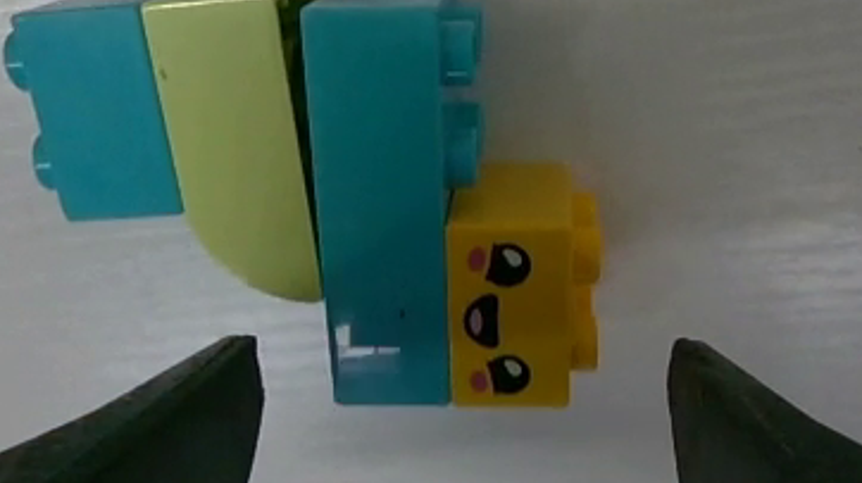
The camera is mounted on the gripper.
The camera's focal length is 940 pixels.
Question: If a push sent the teal lego at pixel (389, 46) sliding toward the yellow-green lego at pixel (225, 41), which direction would it head from the camera's viewpoint, right or left?
Answer: Left.

Question: Suppose the teal lego at pixel (389, 46) is to be moved into the yellow-green lego at pixel (225, 41)'s column of the photo. Is the needed shift toward the right?
Answer: No.

